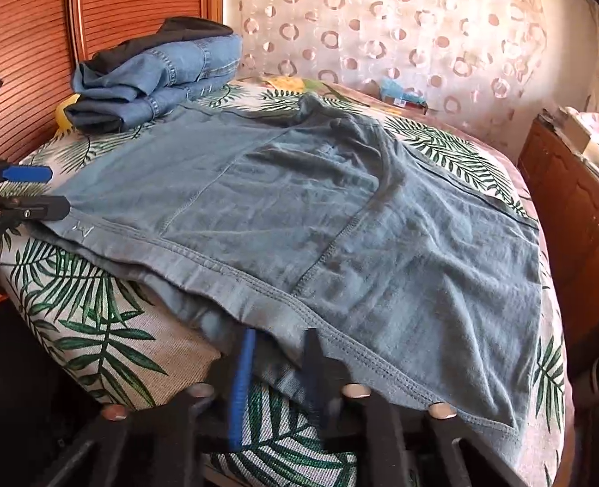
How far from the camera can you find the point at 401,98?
5.297 feet

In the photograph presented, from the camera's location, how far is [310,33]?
5.429 ft

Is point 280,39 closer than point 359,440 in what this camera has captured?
No

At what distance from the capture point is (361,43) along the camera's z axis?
5.264ft

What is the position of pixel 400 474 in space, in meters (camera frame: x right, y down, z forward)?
(0.022, 0.046, 0.041)

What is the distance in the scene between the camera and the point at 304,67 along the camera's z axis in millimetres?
1855

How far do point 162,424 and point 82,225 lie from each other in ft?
0.616

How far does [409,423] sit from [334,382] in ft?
0.086

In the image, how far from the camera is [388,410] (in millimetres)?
64

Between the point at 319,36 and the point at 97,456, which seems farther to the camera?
the point at 319,36

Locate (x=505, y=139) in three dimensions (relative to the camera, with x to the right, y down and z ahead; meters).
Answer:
(1.515, -0.781, 1.584)

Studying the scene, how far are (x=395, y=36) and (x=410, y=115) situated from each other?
0.814m

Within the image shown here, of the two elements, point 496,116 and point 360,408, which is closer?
point 360,408

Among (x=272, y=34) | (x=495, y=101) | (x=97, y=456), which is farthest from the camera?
(x=272, y=34)

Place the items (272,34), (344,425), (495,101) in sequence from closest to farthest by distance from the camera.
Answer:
(344,425) < (495,101) < (272,34)

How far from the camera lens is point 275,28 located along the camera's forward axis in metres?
1.688

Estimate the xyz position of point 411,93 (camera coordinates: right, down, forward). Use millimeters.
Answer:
(794, -1058, 1697)

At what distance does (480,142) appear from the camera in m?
1.213

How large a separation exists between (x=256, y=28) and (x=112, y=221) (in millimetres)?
2255

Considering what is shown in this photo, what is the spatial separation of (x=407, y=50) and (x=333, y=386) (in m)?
2.132

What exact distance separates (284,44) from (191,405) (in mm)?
2298

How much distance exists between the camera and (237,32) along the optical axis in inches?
69.76

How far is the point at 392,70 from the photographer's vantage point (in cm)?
166.3
